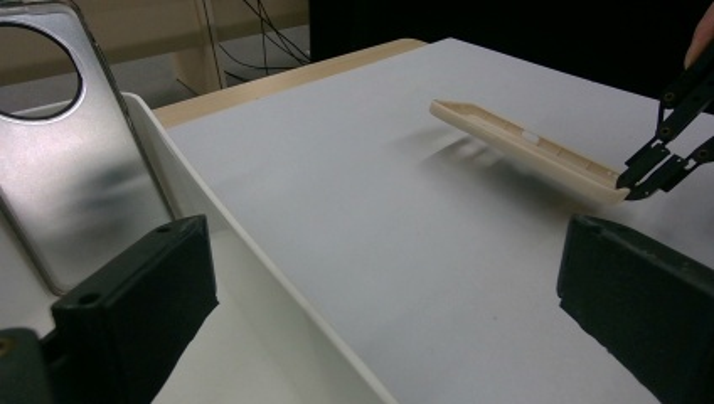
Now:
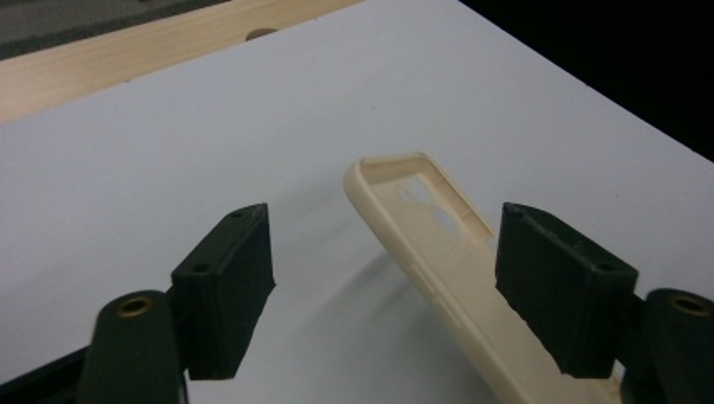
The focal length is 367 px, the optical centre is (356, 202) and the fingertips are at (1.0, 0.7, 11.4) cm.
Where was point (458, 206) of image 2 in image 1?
[500, 123]
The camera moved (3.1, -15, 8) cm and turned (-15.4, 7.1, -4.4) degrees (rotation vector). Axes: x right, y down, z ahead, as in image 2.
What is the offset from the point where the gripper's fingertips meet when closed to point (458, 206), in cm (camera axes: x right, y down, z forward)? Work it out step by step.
Same point in image 1: (500, 123)
Lens distortion: small
Corrected for the turn = (500, 123) rotated by (15.4, -7.1, 4.4) degrees = (470, 27)
Parallax in y = 27 - 206 = -179 px
Pixels from centre = 27 - 202 = -175 px
Depth = (focal length * move down - pixels from centre * move ahead) / parallax = (367 * (-15) - (-175) * 8) / (-179) = (-5505 - (-1400)) / (-179) = -4105 / (-179) = 22.9 cm
Right of the camera = (x - centre x) * depth / focal length = (458 - 356) * 22.9 / 367 = 6.4 cm
Down from the camera = (y - centre y) * depth / focal length = (206 - 202) * 22.9 / 367 = 0.2 cm
From the fingertips = (right, down, depth) - fingertips = (6.4, 0.2, 22.9) - (1.0, 0.7, 11.4) = (5.4, -0.5, 11.5) cm
Would the fingertips close on that exact spot? no
